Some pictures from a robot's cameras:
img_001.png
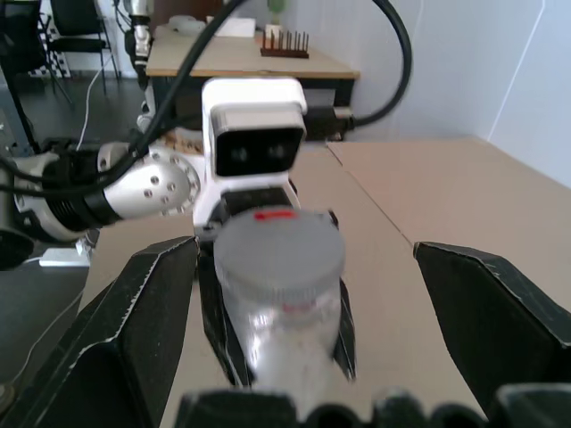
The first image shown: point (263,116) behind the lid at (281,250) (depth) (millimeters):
29
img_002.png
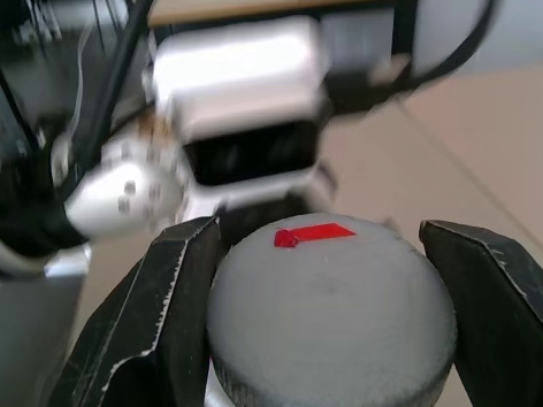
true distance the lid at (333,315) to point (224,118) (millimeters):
63
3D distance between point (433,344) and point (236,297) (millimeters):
35
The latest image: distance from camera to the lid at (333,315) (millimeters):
80
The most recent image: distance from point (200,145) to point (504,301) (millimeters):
89
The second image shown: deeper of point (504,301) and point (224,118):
point (224,118)
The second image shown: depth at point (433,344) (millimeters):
76
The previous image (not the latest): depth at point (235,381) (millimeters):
129
